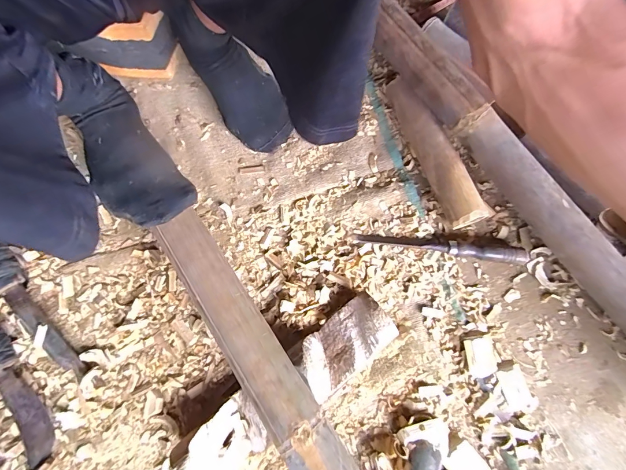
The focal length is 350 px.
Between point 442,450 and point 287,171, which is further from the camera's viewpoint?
point 287,171

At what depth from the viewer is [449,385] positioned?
45.9 centimetres

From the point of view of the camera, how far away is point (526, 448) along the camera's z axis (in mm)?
442

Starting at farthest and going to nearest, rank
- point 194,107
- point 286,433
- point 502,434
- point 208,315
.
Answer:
1. point 194,107
2. point 502,434
3. point 208,315
4. point 286,433

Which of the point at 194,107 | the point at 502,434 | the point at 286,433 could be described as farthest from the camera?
the point at 194,107

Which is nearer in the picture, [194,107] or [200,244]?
[200,244]

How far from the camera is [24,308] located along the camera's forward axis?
454 mm

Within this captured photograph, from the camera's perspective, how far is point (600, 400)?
0.459m

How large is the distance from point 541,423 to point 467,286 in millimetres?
190

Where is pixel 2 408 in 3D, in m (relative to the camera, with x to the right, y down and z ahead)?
(-0.381, 0.212, 0.437)

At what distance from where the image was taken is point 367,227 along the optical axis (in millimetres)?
510

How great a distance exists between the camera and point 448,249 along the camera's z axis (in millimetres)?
494

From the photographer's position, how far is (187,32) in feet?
1.405

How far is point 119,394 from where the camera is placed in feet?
1.477

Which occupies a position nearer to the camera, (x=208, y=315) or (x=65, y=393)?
(x=208, y=315)

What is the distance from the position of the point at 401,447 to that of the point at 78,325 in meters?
0.441

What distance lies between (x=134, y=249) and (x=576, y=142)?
502 millimetres

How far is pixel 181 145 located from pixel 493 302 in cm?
50.3

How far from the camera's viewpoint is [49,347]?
0.457m

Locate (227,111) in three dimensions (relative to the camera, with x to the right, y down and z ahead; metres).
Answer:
(-0.123, -0.178, 0.511)

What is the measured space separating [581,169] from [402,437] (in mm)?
356

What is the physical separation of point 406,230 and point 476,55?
0.264 meters

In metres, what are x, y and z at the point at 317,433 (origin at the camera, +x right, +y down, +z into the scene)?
(0.005, 0.199, 0.357)
